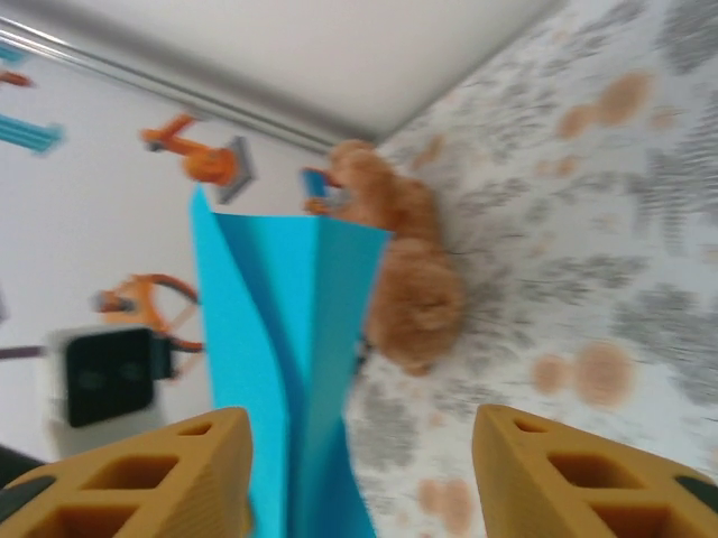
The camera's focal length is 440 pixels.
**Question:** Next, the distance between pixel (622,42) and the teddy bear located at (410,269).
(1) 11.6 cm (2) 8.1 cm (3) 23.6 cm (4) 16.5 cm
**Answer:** 3

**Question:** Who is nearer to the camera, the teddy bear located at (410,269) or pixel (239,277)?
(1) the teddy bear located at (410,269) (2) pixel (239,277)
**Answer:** 2

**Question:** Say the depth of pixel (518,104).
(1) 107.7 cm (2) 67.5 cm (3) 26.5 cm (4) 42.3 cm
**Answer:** 4

